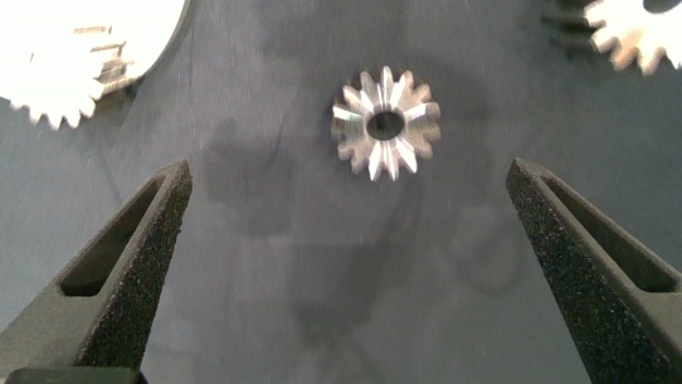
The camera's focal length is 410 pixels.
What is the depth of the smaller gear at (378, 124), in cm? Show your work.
True span: about 4.1 cm
Edge pixels: (332, 124), (438, 124)
Apparent span = 438 - 332 = 106 px
Distance = focal length * true span / apparent span = 410 * 4.1 / 106 = 15.9 cm
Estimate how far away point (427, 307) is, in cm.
22.3
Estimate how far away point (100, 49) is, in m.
0.157
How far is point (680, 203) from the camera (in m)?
0.190
